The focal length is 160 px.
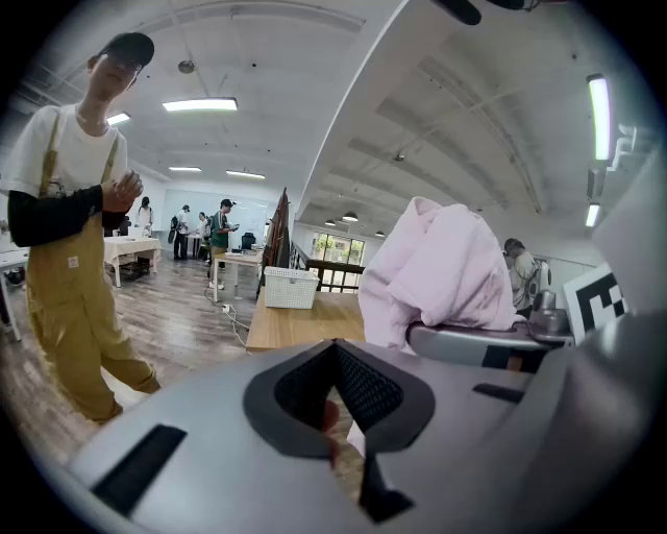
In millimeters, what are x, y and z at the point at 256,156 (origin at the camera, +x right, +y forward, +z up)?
(-2377, 4070, 3380)

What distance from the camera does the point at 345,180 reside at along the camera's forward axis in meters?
5.079

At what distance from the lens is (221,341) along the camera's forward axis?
135.9 cm

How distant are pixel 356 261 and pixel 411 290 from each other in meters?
6.357

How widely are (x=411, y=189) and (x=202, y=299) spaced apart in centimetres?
649.9

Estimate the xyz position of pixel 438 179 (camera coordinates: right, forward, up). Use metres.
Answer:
(3.212, 3.932, 2.598)

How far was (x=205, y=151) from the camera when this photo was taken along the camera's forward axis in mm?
3369

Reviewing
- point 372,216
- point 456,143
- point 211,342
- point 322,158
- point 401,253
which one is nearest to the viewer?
point 401,253

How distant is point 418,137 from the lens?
2234 millimetres

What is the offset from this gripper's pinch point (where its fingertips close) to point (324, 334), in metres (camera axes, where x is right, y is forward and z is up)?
(-0.050, 0.635, -0.293)

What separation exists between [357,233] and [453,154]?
14.272 ft

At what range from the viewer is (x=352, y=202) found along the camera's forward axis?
5.942 m

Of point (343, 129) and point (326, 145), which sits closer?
point (343, 129)

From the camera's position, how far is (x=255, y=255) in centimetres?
267.0

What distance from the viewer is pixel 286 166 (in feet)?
15.442

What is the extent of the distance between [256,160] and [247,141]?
96.6 cm

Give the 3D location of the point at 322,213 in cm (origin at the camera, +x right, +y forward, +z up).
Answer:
(-39.8, 582.5, 197.4)

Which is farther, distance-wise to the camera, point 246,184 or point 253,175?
point 246,184

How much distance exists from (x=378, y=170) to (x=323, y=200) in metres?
2.322

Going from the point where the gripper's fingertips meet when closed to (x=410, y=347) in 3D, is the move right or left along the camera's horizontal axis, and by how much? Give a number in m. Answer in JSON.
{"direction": "right", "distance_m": 0.054}

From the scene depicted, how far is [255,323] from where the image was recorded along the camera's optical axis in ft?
2.285

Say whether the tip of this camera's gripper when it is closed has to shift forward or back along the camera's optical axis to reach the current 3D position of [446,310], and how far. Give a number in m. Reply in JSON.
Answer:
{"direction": "back", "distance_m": 0.020}

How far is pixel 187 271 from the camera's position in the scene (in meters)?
2.993

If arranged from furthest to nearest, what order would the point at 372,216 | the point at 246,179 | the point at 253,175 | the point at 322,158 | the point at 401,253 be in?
the point at 372,216 → the point at 246,179 → the point at 253,175 → the point at 322,158 → the point at 401,253

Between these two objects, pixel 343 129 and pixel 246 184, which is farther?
pixel 246 184

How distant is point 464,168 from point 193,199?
8059mm

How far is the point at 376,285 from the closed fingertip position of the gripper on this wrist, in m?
0.061
